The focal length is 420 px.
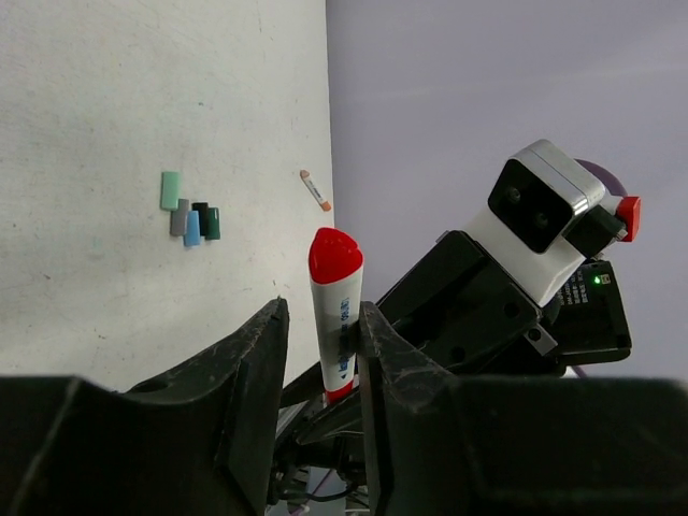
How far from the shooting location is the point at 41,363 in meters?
0.24

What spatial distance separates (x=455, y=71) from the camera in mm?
753

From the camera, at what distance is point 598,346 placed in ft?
0.80

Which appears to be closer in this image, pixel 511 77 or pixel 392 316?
pixel 392 316

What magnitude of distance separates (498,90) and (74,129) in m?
0.69

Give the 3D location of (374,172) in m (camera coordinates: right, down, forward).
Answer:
(0.074, -0.172, 0.813)

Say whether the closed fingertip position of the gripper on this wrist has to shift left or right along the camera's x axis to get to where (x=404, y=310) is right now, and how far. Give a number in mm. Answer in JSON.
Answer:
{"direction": "right", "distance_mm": 39}

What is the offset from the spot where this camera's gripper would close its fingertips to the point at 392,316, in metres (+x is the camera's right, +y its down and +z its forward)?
(0.033, 0.010, 0.058)

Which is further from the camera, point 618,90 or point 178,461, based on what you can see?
point 618,90

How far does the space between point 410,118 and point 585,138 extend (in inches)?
11.81

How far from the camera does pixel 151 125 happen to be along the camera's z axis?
327 mm

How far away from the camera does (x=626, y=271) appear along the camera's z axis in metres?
0.71

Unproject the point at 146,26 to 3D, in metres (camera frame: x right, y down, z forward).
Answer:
(-0.146, -0.182, 0.322)

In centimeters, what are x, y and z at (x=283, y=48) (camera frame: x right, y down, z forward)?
(-7.2, -29.1, 57.3)

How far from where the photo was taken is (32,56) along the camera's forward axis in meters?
0.24

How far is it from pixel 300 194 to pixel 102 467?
60.6cm

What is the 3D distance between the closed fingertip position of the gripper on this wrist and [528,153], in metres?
0.13

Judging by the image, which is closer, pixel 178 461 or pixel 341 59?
pixel 178 461

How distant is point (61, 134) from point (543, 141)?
0.27 metres

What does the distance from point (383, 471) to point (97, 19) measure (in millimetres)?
333

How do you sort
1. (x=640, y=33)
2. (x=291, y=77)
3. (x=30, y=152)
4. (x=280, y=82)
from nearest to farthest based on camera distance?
(x=30, y=152) < (x=280, y=82) < (x=291, y=77) < (x=640, y=33)

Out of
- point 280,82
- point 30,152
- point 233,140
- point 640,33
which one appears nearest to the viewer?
point 30,152

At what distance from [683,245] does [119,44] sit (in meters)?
0.83

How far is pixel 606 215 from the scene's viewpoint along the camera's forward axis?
0.19 m

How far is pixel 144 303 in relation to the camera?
31.9cm

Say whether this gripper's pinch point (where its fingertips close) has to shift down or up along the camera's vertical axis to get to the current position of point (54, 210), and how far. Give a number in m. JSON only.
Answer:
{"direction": "up", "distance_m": 0.047}

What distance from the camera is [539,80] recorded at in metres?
0.72
